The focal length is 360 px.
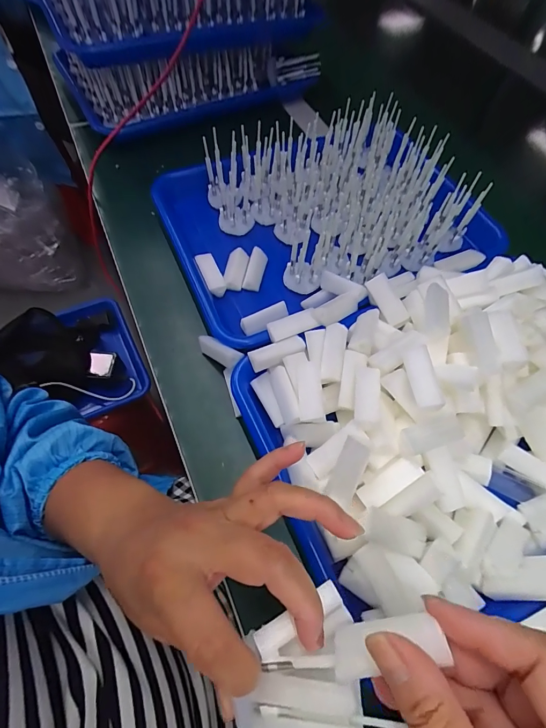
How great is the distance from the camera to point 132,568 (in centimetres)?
17.8

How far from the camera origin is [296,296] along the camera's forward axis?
0.37m

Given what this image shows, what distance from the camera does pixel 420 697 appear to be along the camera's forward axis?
12.7 cm

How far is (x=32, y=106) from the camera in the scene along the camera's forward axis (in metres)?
0.85

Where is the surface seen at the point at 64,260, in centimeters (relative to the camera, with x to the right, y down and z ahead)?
(-63.4, -31.6, 111.0)

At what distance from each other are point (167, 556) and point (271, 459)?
7.3 centimetres

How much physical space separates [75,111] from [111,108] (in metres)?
0.07

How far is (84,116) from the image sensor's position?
46.4cm

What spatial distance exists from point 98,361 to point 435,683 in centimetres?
68.4

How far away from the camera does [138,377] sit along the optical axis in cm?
67.9

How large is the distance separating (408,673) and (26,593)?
187 millimetres

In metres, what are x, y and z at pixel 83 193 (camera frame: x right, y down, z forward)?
(-0.583, -0.525, 1.121)

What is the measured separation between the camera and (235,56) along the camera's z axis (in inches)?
19.15

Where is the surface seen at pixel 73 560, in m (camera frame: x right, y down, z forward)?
(-0.123, 0.121, 0.225)

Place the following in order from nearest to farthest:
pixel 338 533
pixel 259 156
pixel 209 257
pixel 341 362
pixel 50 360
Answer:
pixel 338 533 → pixel 341 362 → pixel 209 257 → pixel 259 156 → pixel 50 360

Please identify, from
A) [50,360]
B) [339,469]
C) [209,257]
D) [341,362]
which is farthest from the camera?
[50,360]

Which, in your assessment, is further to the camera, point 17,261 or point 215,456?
point 17,261

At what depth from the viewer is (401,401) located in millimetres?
261

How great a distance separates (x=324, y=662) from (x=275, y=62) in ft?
2.27

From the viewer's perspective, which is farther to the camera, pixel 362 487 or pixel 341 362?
pixel 341 362

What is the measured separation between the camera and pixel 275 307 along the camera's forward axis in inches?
13.72

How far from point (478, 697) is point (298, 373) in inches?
8.04
